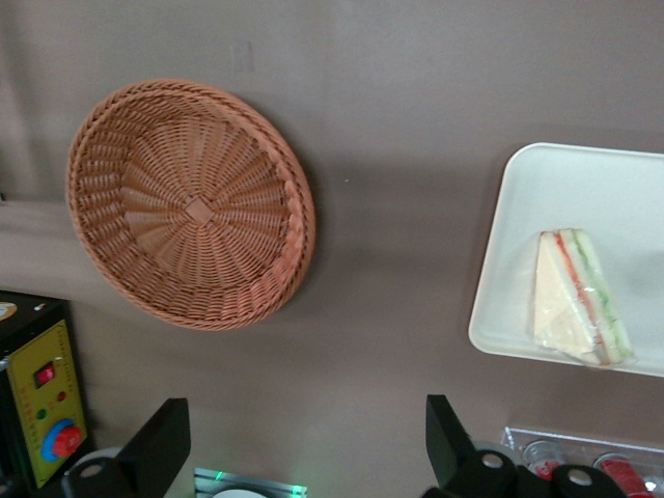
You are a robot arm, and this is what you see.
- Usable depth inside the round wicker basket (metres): 0.05
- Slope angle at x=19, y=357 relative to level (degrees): 89
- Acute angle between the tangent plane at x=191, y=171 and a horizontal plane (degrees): 1
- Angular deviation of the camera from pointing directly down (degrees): 23
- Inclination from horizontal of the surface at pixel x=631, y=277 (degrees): 1
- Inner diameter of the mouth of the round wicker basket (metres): 0.28
